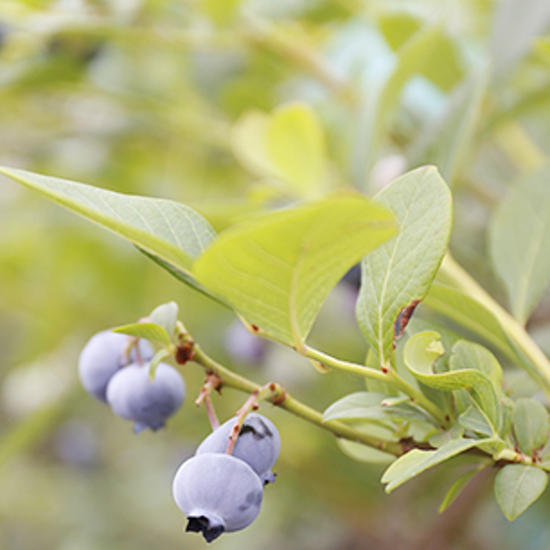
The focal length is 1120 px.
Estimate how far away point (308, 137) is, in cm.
27.2
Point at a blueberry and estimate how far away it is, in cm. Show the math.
Location: (218, 495)
Edges: (175, 479), (257, 509)
Size in the image = sqrt((257 - 175)**2 + (509 - 479)**2) = 87 px
Real size ~ 1.4 cm
Depth = focal length * real size / size in the image = 1120 * 1.4 / 87 = 18.0 cm
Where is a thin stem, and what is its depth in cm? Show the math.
Location: (279, 398)
Edges: (178, 345), (398, 455)
Size in the image = sqrt((398 - 178)**2 + (455 - 345)**2) = 246 px
Real size ~ 4.0 cm
Depth = focal length * real size / size in the image = 1120 * 4.0 / 246 = 18.2 cm
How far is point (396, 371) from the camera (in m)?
0.189
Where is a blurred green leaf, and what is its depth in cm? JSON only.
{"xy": [133, 221], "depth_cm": 16.7}
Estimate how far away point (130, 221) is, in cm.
16.7
